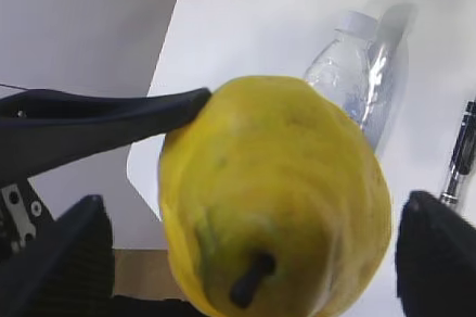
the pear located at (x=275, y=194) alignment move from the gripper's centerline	right 0.6 cm, then up 0.6 cm
